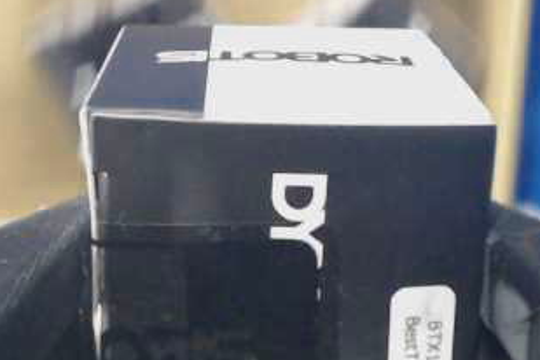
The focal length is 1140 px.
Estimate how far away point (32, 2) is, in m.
0.420
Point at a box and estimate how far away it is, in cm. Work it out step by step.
Location: (289, 177)
Edge pixels: (95, 286), (479, 286)
Size in pixels = 479 - 95 = 384 px
Actual size ~ 4.2 cm
Distance = focal length * actual size / size in pixels = 1140 * 4.2 / 384 = 12.5 cm
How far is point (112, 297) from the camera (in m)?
0.121
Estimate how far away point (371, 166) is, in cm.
11.4
